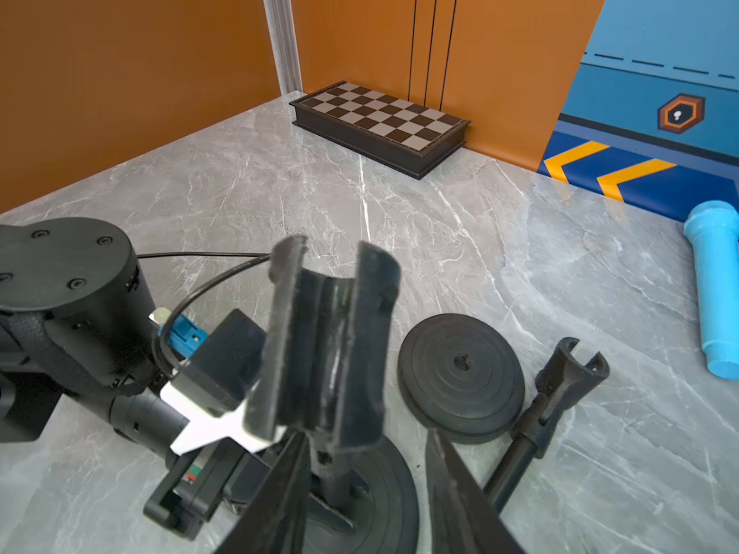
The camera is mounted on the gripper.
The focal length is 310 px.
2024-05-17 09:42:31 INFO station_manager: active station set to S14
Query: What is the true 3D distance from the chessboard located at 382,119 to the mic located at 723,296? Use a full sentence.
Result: Measured in 3D, the distance from the chessboard located at 382,119 to the mic located at 723,296 is 50.0 centimeters.
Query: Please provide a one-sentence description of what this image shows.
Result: A black robotic arm and gripper are positioned over a grey marbled surface holding black stand parts with clip-like holders, a checkered board box and a light blue cylindrical object.
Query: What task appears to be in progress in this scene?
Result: Assembling or handling stands with clip-like holders.
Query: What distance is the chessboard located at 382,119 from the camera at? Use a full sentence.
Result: From the viewpoint of this photo, the chessboard located at 382,119 is 55.6 centimeters away.
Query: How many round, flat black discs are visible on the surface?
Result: There are two round, flat black discs.
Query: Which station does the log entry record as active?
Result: Station S14.
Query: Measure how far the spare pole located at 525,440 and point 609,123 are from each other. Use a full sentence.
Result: distance from the spare pole located at 525,440 to point 609,123 is roughly 45.1 centimeters
